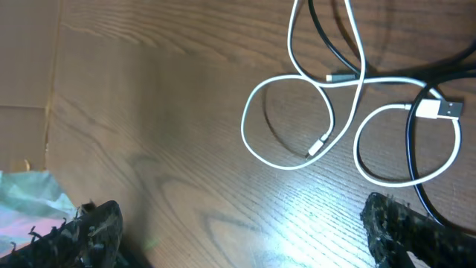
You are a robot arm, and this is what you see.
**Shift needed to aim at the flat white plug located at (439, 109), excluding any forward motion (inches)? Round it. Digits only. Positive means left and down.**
(-6, +0)

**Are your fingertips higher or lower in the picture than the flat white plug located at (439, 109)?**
Lower

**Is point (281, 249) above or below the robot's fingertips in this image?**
Below

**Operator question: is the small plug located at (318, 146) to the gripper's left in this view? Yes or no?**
No

